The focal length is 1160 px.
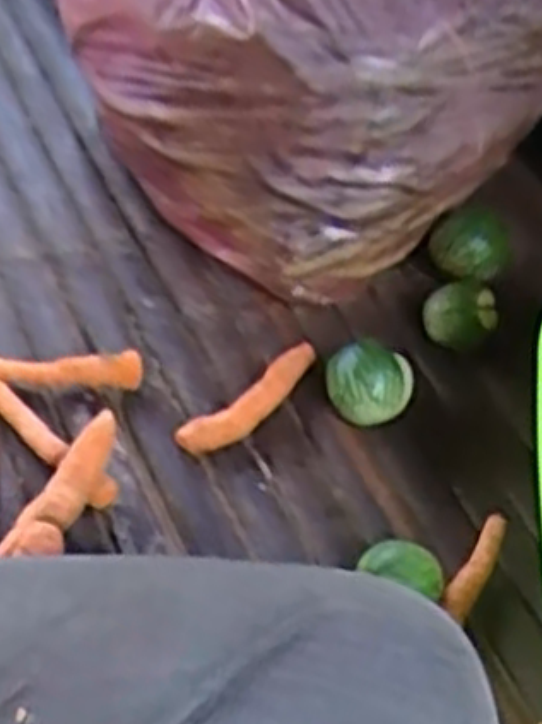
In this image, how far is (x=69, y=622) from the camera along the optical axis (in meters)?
0.358

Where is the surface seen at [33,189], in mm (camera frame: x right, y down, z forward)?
(-147, -106, 727)

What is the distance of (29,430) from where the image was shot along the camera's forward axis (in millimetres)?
589

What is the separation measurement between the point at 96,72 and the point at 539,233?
29.9 centimetres

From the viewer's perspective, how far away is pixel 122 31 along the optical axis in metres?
0.659

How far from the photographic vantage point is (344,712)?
34.3 centimetres

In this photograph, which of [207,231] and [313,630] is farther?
[207,231]

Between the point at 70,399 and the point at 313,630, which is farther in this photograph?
the point at 70,399

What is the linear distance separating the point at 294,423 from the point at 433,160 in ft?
0.517

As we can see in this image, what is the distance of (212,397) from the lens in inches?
24.47

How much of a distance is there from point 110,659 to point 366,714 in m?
0.079

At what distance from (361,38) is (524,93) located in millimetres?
106

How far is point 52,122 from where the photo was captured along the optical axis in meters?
0.777

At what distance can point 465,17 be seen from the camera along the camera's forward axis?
603 mm

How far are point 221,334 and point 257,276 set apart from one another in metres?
0.039

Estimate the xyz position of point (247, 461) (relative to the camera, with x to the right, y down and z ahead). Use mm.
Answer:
(-12, 51, 590)

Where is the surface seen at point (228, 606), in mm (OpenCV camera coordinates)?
(-14, 78, 364)

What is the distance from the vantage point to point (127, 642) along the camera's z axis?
35.3cm

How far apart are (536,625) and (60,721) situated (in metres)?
0.283

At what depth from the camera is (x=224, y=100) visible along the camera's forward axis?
61.0 cm

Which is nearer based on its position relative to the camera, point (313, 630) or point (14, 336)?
point (313, 630)
